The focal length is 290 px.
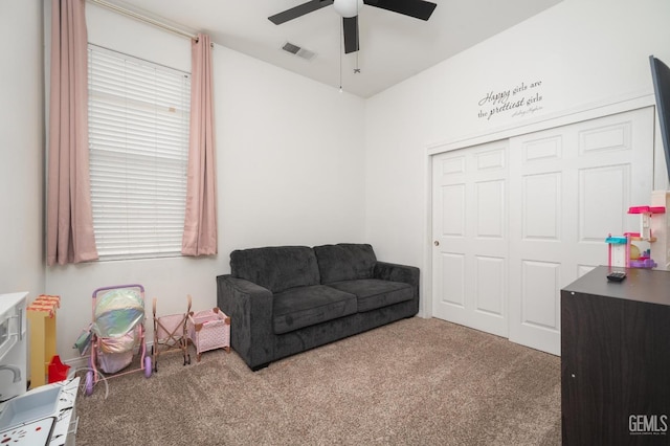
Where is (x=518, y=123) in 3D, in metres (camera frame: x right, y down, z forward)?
(1.73, -0.94, 2.71)

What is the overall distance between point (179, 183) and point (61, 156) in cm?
84

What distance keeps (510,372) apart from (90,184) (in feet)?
11.9

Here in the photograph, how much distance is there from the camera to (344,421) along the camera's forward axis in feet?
5.42

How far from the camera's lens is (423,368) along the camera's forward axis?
225 centimetres

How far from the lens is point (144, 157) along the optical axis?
2619 mm

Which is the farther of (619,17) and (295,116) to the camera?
(295,116)

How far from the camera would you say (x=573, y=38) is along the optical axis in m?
2.36

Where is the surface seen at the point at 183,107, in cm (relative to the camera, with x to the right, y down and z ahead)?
(-148, -113, 281)

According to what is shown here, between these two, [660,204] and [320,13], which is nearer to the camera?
[660,204]

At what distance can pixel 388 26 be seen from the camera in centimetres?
272

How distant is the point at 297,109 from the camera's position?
142 inches

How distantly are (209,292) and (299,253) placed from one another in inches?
39.9

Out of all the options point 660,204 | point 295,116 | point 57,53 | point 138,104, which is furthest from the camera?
point 295,116

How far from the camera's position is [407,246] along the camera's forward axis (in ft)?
12.2

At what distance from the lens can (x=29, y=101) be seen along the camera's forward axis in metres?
1.93

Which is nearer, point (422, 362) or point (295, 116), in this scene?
point (422, 362)

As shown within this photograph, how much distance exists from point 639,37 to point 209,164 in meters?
3.57

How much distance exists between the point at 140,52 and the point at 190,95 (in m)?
0.48

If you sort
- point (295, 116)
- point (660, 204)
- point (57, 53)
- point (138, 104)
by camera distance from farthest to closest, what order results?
1. point (295, 116)
2. point (138, 104)
3. point (57, 53)
4. point (660, 204)

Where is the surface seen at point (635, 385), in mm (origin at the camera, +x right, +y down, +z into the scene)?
(937, 507, 894)

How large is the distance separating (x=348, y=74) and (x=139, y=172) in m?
2.60

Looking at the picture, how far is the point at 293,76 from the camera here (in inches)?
140
